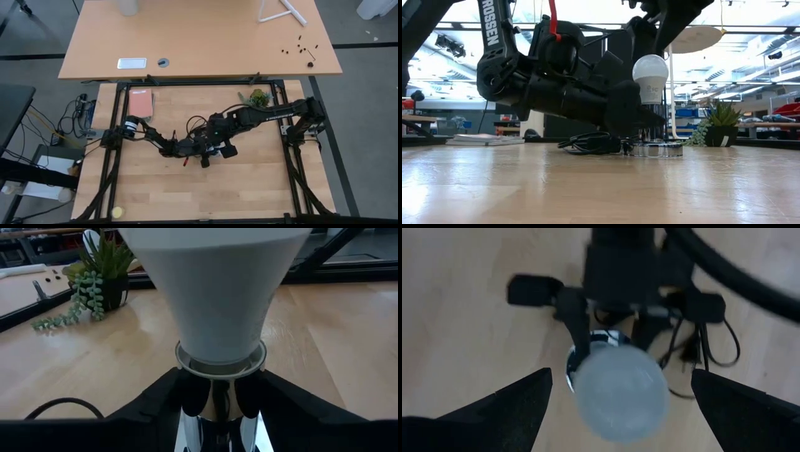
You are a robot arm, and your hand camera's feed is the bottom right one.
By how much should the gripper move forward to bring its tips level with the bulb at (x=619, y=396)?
0.009 m
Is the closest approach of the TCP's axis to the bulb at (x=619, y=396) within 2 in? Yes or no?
Yes
